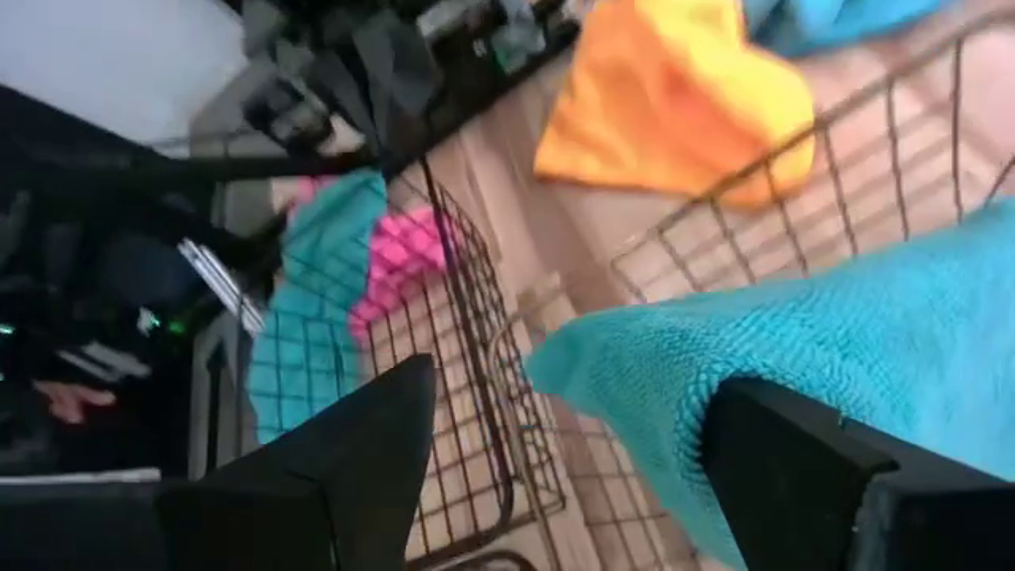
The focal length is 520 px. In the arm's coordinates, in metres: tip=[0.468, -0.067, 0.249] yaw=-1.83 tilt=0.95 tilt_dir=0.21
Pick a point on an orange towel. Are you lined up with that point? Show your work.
Orange towel: pixel (682, 102)
Where the gripper would land if it went straight down: (763, 480)
Error right in the image: about 0.003 m
Error up in the image: about 0.262 m
Image right, in the arm's axes = (cos(yaw), sin(yaw)) = (cos(-1.83), sin(-1.83)) = (-0.256, -0.967)
Image up, in the arm's axes = (-sin(yaw), cos(yaw)) = (0.967, -0.256)
Move = error right * image right + error up * image up = 0.003 * (-0.256, -0.967) + 0.262 * (0.967, -0.256) = (0.253, -0.070) m
Target = tip + move = (0.468, -0.067) + (0.253, -0.070) = (0.721, -0.137) m
Length of the move = sqrt(0.253^2 + (-0.070)^2) = 0.263 m
Lined up (within 0.02 m)? 0.263 >= 0.02, so no
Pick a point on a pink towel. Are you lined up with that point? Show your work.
Pink towel: pixel (406, 254)
Where the gripper would land if it went straight down: (763, 480)
Error right in the image: about -0.278 m
Error up in the image: about 0.223 m
Image right, in the arm's axes = (cos(yaw), sin(yaw)) = (cos(-1.83), sin(-1.83)) = (-0.256, -0.967)
Image up, in the arm's axes = (-sin(yaw), cos(yaw)) = (0.967, -0.256)
Move = error right * image right + error up * image up = -0.278 * (-0.256, -0.967) + 0.223 * (0.967, -0.256) = (0.287, 0.212) m
Target = tip + move = (0.468, -0.067) + (0.287, 0.212) = (0.755, 0.145) m
Length of the move = sqrt(0.287^2 + 0.212^2) = 0.357 m
Lined up (within 0.02 m)? 0.357 >= 0.02, so no
